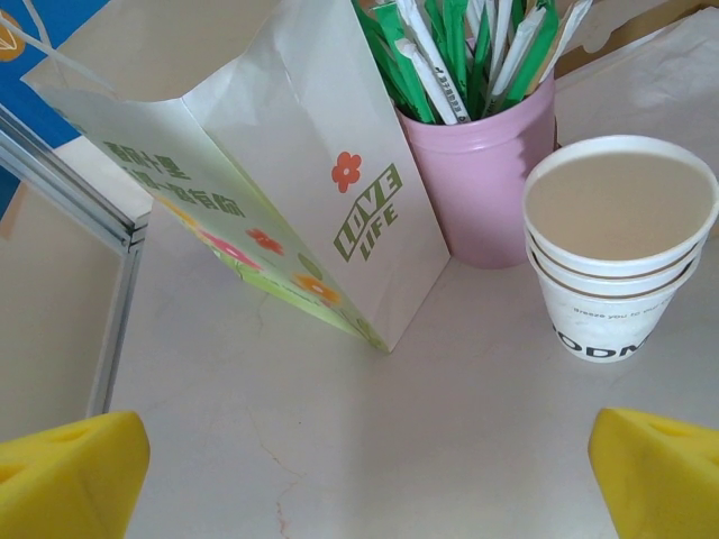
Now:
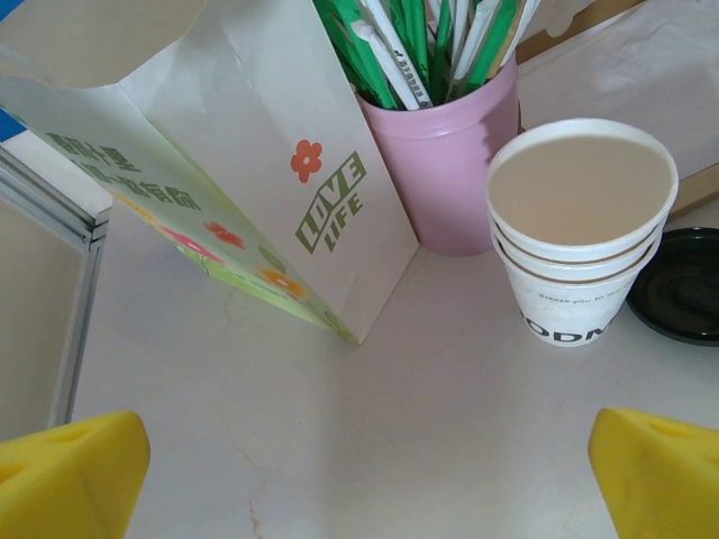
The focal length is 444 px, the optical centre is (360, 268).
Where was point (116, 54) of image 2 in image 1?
[177, 70]
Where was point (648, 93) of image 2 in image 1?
[688, 110]
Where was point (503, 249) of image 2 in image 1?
[538, 262]
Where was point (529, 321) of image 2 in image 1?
[561, 335]
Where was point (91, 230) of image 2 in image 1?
[130, 234]
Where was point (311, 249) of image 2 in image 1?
[347, 258]
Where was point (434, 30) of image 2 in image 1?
[472, 47]
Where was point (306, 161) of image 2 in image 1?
[345, 172]
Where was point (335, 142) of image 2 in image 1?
[374, 154]
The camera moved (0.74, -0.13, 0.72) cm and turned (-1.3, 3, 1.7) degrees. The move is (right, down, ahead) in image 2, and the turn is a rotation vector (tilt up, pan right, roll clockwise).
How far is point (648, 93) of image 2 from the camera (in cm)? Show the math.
Same point in image 1: (688, 110)
Lens distortion: small
Without the rotation = (688, 110) rotated by (1.3, -3, -1.7) degrees = (651, 95)
Disparity in x = 651 - 648 = 3 px, too small to triangulate
Estimated depth: about 37.8 cm
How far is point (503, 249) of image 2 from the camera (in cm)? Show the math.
Same point in image 1: (538, 262)
Lens distortion: small
Without the rotation = (538, 262) rotated by (1.3, -3, -1.7) degrees = (511, 247)
Disparity in x = 511 - 503 = 8 px, too small to triangulate
Estimated depth: about 24.4 cm
